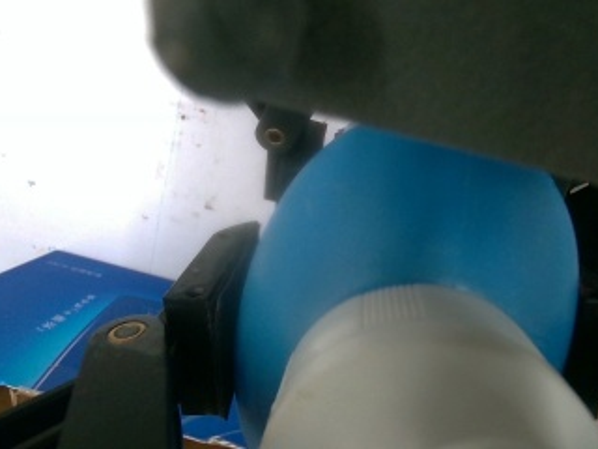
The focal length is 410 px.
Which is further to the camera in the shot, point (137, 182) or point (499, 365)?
point (137, 182)

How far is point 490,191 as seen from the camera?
6.2 cm

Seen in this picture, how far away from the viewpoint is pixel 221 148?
13.49 inches

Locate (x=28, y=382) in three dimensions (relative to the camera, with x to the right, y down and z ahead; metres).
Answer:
(-0.144, 0.085, 0.228)

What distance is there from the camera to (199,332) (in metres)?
0.074

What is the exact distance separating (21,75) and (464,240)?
39.6 cm

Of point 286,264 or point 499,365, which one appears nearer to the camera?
point 499,365

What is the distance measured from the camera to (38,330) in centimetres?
27.1

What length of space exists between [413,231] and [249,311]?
3.3cm

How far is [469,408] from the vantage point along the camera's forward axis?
0.039 metres

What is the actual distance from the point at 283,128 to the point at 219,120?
0.274 m

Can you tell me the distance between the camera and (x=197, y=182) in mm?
353

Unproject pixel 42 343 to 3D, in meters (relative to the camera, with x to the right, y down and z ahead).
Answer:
(-0.157, 0.073, 0.260)

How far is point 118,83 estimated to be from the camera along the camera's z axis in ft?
1.107

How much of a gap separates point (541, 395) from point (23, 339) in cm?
29.5

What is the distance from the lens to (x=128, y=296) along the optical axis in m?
0.334

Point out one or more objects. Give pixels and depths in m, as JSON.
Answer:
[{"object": "blue bottle", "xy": [412, 232], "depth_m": 0.062}]

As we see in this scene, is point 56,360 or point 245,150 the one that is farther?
point 245,150
